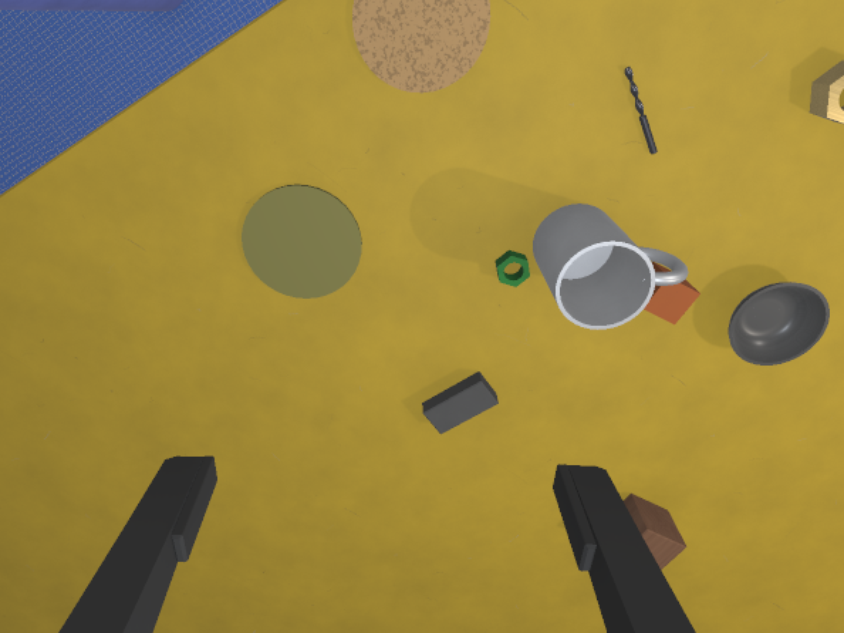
Along its own axes, the gripper should go toward the drill bit near (x=641, y=113) by 19cm to the right and 0cm up.
Along its own axes, the gripper should go toward the coaster near (x=421, y=17) by 2cm to the right and 7cm up.
I need to move sideways to line up with the mug near (x=600, y=272), and the move is 17cm to the right.
The gripper's remaining advance to be level with the drill bit near (x=641, y=113) is 36cm.
The coaster near (x=301, y=241) lies roughly 39cm from the fingertips.
